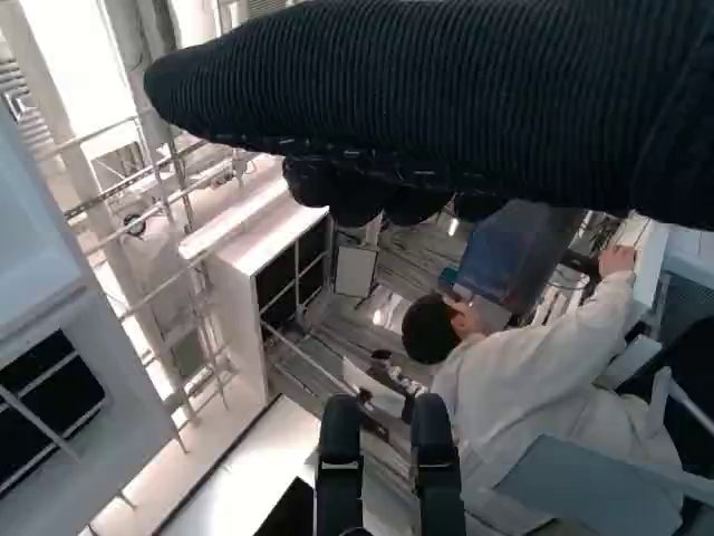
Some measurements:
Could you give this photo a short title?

Gripper view of an industrial workspace

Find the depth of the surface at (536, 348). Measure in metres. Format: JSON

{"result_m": 0.887}

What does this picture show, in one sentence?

It shows a tilted view past black gripper fingers of a dark-haired person in white leaning over among pale equipment and metal railings.

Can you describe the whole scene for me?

A person with dark hair and a white top leans over with one arm stretched out in a bright, industrial-looking space full of pale frames and metal rails. A dark ribbed glove or sleeve-like shape crosses the top of the view, and two black gripper fingers poke up from the bottom. Another figure in white appears in the background on the left.

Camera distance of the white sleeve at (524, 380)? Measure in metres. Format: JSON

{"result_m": 0.885}

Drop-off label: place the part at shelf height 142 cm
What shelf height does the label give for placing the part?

The label gives a shelf height of 142 cm.

